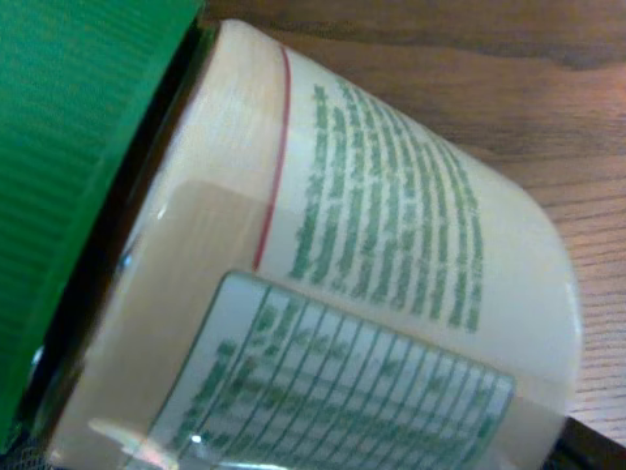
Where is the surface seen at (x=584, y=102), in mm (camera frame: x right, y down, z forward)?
(65, -32, 108)

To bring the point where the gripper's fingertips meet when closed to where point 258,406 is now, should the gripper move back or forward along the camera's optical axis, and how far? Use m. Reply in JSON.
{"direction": "back", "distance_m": 0.042}

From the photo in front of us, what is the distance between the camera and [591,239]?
0.128 metres

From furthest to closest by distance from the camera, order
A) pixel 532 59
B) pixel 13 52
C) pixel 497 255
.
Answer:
pixel 532 59 > pixel 497 255 > pixel 13 52

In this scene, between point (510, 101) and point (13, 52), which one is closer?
point (13, 52)

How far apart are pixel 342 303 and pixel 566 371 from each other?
40mm

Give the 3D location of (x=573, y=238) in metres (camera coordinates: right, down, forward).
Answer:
(0.073, 0.001, 0.126)

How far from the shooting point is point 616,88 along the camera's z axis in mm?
108

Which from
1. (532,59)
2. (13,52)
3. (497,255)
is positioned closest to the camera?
(13,52)

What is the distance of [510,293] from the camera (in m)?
0.065

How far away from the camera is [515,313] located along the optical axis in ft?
0.213

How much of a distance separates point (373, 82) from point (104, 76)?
0.062 metres

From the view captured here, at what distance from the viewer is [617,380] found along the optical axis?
15.8 cm

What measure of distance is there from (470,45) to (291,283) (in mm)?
75

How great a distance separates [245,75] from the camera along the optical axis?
5.6cm

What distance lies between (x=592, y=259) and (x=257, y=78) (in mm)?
119

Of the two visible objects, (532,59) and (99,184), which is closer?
(99,184)

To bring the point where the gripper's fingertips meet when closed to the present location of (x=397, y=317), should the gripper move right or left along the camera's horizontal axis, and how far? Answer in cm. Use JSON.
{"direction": "right", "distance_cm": 2.1}

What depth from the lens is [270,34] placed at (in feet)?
0.285

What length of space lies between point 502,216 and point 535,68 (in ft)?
0.169

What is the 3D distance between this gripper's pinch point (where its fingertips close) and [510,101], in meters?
0.087

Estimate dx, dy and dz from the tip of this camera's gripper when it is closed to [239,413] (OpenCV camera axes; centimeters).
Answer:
(0.1, -1.2, -4.2)

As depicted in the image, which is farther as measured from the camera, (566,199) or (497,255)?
(566,199)

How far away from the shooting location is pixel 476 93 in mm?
102

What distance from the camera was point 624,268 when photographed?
135mm

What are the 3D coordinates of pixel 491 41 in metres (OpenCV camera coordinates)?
(0.039, -0.043, 0.097)

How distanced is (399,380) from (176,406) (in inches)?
1.12
